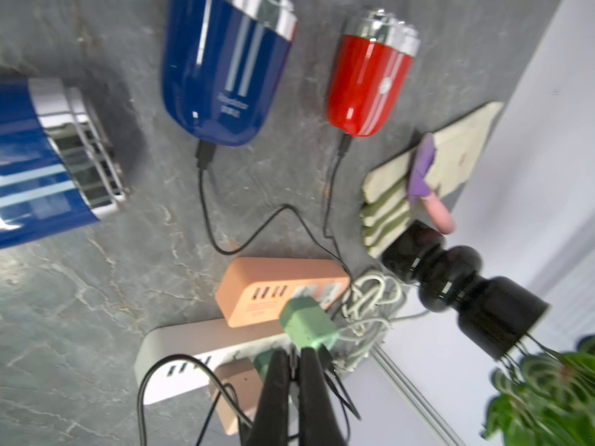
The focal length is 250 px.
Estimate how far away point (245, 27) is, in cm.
10.3
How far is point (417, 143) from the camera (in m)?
0.289
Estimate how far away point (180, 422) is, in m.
0.315
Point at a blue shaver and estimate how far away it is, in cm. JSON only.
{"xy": [228, 44], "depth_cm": 10.3}
